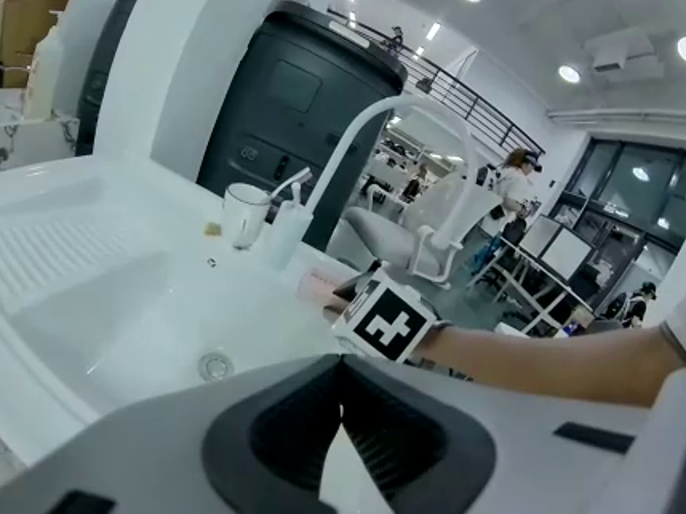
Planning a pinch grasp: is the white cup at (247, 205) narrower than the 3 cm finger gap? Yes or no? no
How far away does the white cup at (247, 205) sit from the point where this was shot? About 35.7 cm.
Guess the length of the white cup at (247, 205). Around 10.8 cm, longest side.
